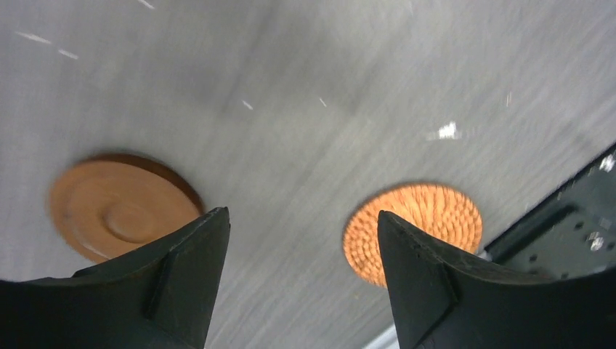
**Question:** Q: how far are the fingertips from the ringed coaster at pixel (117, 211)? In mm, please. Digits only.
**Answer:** 155

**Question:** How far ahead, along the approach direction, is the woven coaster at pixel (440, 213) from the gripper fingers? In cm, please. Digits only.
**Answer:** 4.6

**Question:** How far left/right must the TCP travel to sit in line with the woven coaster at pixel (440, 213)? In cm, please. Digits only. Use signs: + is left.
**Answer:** -10.1

